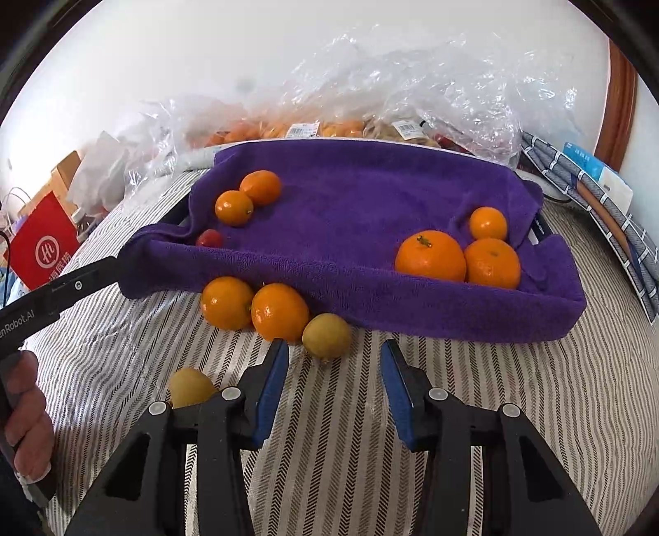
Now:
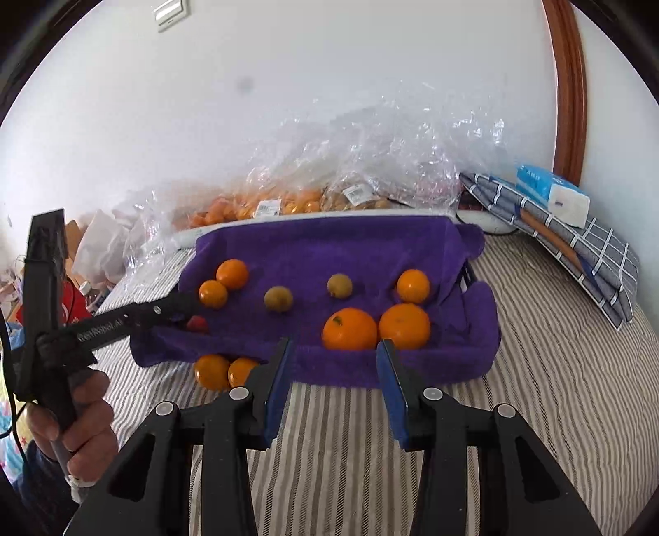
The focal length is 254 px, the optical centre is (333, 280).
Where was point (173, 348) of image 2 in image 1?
[175, 270]
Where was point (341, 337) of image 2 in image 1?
[426, 262]
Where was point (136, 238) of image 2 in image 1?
[142, 154]
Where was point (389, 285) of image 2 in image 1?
[457, 221]
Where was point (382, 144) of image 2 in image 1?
[438, 86]
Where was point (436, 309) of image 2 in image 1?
hidden
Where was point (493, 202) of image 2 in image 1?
[549, 168]
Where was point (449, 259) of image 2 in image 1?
[517, 208]
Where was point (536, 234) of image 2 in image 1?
[589, 208]
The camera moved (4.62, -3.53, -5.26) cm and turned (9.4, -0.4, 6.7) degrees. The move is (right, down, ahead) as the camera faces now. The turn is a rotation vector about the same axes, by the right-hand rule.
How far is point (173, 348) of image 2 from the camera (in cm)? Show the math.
In image 1: (175, 270)
Lens distortion: too large to triangulate
Depth by eye ≈ 21.2 cm
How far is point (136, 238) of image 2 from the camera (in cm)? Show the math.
In image 1: (142, 154)
Lens distortion: too large to triangulate
Depth by eye ≈ 34.7 cm
